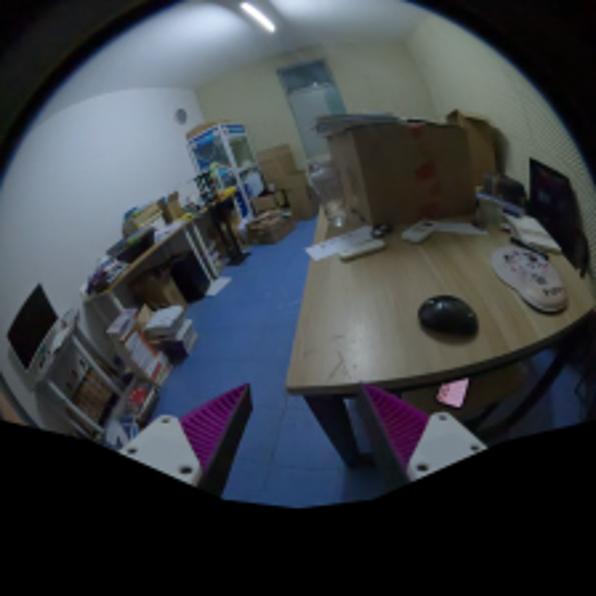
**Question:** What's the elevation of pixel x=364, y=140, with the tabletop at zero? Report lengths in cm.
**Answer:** 26.8

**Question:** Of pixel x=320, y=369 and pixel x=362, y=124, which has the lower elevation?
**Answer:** pixel x=320, y=369

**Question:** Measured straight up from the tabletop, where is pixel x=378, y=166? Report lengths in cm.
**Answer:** 18.7

